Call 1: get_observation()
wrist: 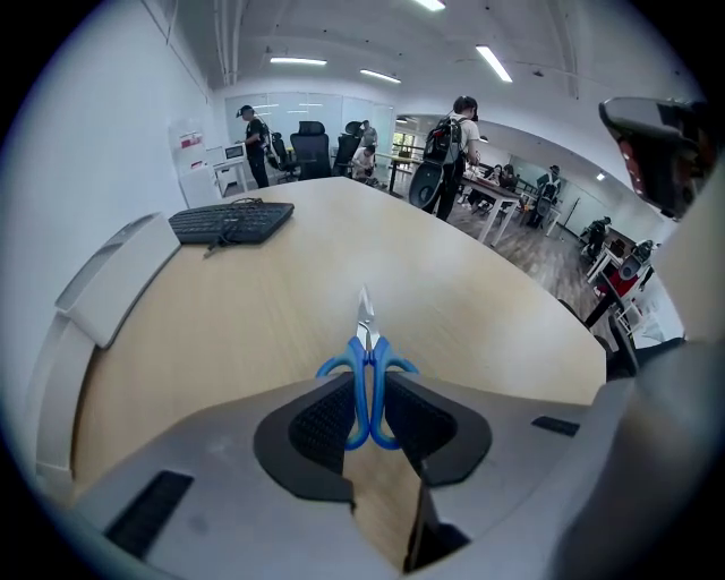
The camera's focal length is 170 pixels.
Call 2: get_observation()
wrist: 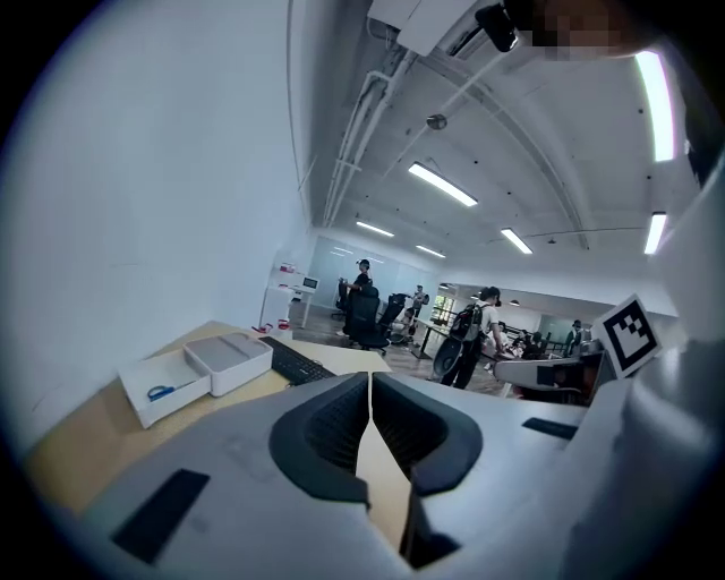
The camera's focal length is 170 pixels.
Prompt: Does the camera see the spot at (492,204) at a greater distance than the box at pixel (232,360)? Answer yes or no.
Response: yes

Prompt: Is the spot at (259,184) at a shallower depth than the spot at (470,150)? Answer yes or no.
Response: yes

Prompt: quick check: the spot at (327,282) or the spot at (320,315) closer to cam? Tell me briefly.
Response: Going with the spot at (320,315).

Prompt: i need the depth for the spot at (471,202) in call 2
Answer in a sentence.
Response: The depth is 2102 millimeters.

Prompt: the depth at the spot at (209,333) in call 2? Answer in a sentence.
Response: That's 594 millimeters.

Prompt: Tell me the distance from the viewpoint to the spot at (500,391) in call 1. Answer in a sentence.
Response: The spot at (500,391) in call 1 sits about 127 millimeters away.

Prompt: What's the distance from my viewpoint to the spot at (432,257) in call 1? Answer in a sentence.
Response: The camera is 270 millimeters from the spot at (432,257) in call 1.

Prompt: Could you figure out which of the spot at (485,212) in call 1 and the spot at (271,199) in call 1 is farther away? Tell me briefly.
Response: Probably the spot at (485,212) in call 1.

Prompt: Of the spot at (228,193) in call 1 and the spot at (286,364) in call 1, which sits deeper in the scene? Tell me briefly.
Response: Looks like the spot at (228,193) in call 1.

